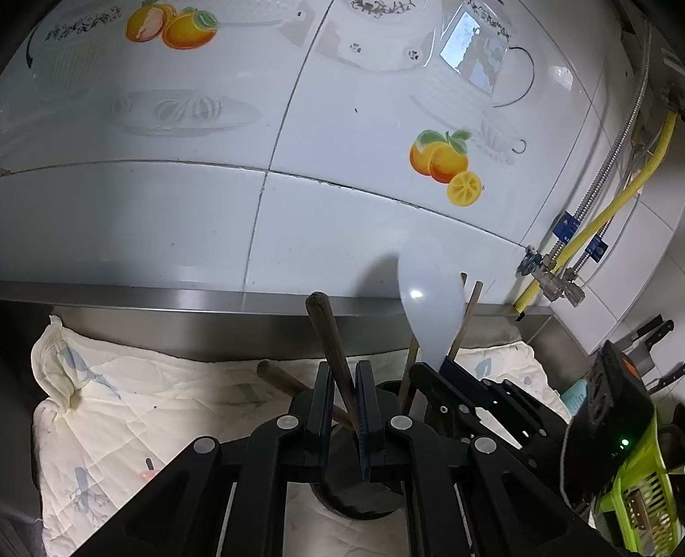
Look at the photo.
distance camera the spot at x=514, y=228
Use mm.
Around 297 millimeters.
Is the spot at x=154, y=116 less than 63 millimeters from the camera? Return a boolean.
False
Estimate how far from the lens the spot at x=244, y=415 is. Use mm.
Approximately 243 millimeters.
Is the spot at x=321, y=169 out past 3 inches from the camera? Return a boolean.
True
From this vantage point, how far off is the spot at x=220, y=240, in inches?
The camera is 7.7 inches from the spot at x=220, y=240.
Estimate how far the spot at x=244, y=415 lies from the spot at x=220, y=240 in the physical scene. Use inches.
Around 6.8 inches.
